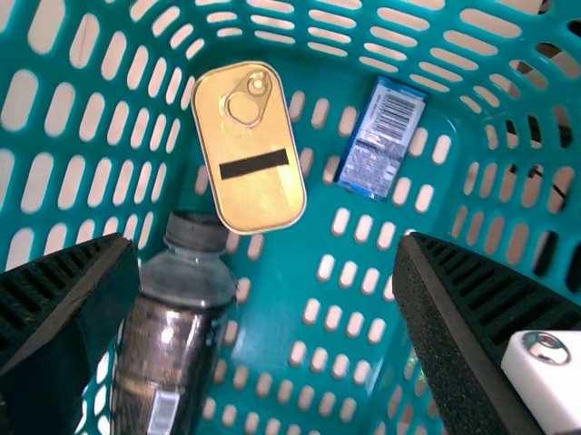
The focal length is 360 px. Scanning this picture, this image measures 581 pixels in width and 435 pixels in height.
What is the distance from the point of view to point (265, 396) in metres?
0.290

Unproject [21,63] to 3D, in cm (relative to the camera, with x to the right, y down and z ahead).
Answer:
(-9.5, -5.2, 12.4)

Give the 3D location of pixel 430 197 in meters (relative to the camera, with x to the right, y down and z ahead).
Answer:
(0.104, -0.011, 0.261)

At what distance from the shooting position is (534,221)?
0.172 metres

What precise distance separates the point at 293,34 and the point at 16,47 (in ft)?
0.471

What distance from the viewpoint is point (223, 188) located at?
0.722 ft

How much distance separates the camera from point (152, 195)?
236mm

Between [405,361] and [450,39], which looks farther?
[405,361]

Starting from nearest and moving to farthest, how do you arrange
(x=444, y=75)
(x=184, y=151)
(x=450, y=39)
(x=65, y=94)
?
1. (x=65, y=94)
2. (x=450, y=39)
3. (x=444, y=75)
4. (x=184, y=151)

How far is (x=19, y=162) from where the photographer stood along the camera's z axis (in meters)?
0.136

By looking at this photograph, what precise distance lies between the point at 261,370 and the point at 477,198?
20.8 centimetres

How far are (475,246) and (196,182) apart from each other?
19.5cm

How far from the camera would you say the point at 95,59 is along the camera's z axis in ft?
0.505

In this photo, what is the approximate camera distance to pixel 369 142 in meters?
0.236

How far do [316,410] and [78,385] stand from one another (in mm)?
254

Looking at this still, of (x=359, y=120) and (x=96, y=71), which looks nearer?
(x=96, y=71)

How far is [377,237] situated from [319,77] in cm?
12.5

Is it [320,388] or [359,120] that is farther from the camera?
[320,388]

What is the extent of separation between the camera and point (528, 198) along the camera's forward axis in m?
0.182

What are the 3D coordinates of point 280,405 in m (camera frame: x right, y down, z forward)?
(-0.008, 0.160, 0.291)

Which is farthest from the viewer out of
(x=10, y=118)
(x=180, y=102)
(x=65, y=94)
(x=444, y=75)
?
(x=180, y=102)

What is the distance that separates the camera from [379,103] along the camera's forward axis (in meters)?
0.233
